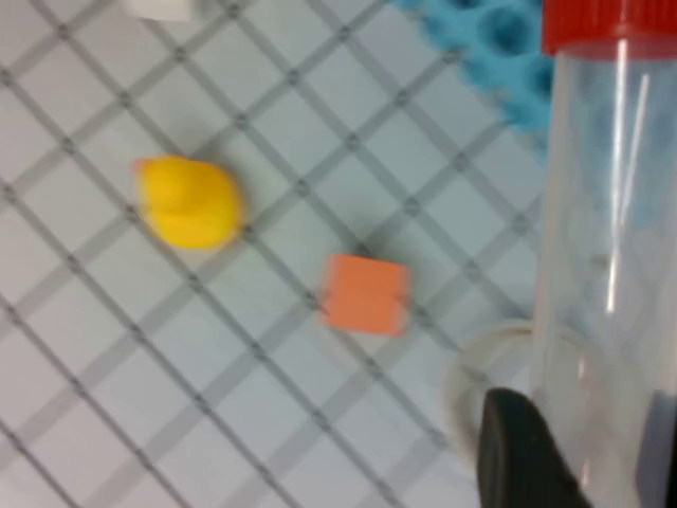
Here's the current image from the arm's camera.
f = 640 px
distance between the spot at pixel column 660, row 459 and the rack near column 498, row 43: 0.29 m.
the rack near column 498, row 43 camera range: 0.35 m.
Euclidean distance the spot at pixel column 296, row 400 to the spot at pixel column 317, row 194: 0.12 m.
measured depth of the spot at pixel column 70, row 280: 0.35 m.
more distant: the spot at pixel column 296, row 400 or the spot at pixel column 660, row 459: The spot at pixel column 296, row 400.
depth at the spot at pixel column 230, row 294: 0.36 m.
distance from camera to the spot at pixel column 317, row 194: 0.37 m.
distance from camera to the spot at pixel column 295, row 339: 0.36 m.
